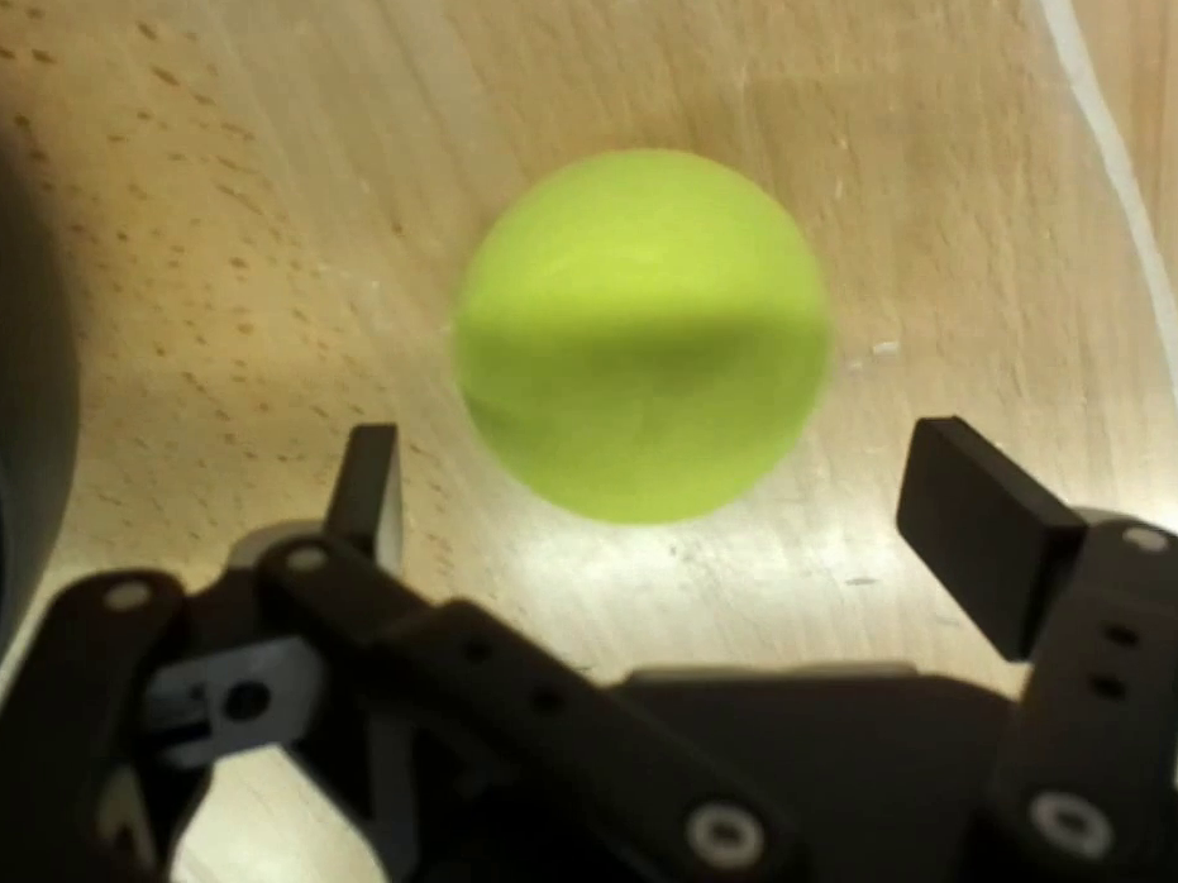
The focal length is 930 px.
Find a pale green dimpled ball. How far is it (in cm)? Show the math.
Location: (643, 328)
Opposite edges: (509, 469), (776, 202)
Span in pixels = √((776 - 509)² + (469 - 202)²) = 378 px
Real span ≈ 5.8 cm
Distance = focal length × real span / span in pixels = 930 × 5.8 / 378 = 14.3 cm
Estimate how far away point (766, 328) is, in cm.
13.3
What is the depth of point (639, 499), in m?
0.14
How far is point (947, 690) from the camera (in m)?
0.09
